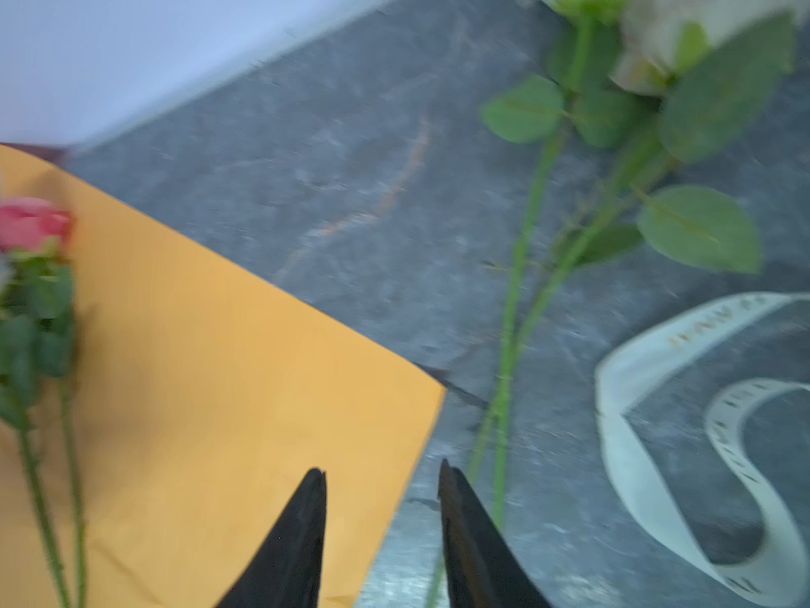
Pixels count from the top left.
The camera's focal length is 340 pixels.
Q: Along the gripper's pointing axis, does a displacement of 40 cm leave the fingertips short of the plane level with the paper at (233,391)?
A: no
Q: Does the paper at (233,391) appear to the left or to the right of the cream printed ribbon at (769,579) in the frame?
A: left
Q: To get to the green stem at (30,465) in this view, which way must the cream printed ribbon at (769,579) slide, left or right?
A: left
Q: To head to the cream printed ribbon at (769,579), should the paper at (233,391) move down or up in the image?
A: down
